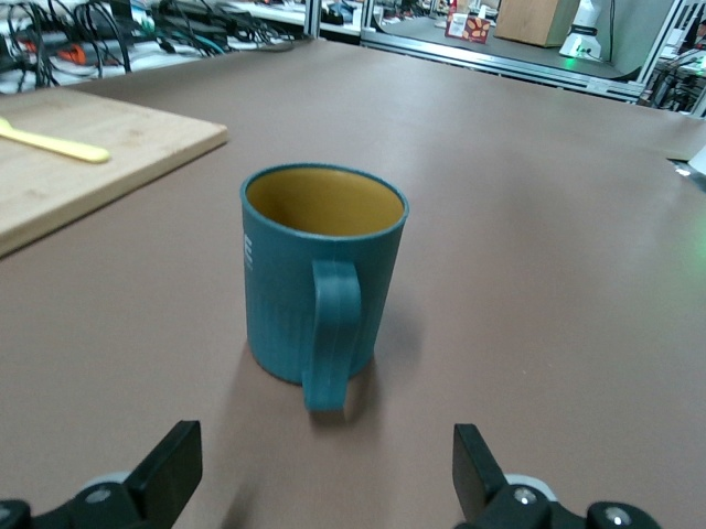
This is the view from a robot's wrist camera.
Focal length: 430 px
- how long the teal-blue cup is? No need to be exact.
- 12 cm
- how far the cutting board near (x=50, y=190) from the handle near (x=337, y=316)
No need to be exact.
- 29 cm
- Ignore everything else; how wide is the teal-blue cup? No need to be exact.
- 7 cm
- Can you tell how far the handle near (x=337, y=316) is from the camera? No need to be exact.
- 17 cm
